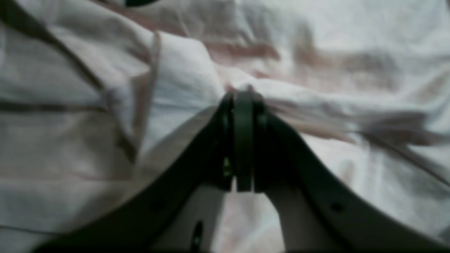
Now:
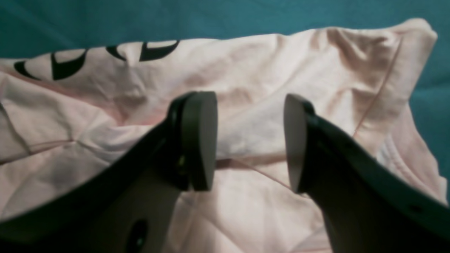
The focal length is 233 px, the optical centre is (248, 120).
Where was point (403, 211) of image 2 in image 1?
on the gripper
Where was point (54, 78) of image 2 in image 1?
[127, 3]
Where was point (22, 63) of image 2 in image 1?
out of view
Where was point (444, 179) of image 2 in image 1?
out of view
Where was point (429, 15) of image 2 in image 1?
out of view
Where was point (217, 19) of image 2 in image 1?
out of view
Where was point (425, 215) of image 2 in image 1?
on the gripper
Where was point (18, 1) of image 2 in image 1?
out of view
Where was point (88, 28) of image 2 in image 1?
out of view
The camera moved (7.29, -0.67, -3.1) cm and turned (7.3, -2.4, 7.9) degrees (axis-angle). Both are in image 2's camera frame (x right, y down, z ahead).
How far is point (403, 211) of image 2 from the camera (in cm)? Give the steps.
Match in image 1: it moves with the camera, so can't triangulate
Estimated depth ≈ 5.1 cm
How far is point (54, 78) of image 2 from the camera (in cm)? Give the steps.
Match in image 1: (127, 3)
Lens distortion: small
Corrected for the turn = (127, 3) rotated by (-7.3, 2.4, -7.9) degrees = (133, 56)
Disparity in x = 133 - 54 = 79 px
Pixels from centre = 133 - 248 = -115 px
Depth = (focal length × move right - pixels from centre × move ahead) / disparity = (233 × 7.29 - (-115) × (-3.1)) / 79 = (1698.57 - 356.5) / 79 = 1342.07 / 79 = 17.0 cm
